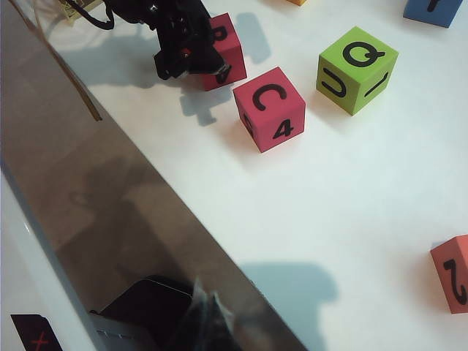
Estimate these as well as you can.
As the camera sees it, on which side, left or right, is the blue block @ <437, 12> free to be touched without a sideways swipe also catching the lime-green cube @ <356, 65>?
Right.

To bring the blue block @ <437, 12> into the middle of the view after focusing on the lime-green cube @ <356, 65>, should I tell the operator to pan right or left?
Right.

